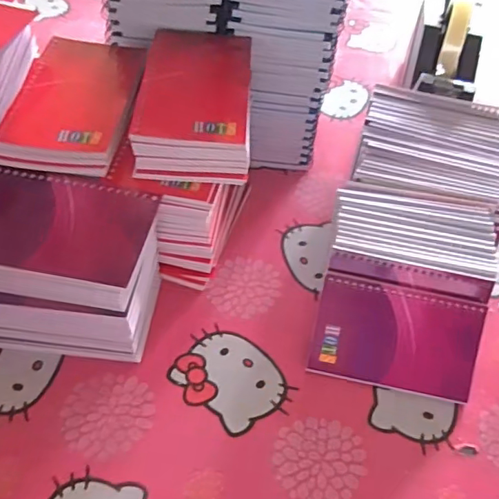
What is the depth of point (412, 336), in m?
0.401
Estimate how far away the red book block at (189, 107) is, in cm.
39.3
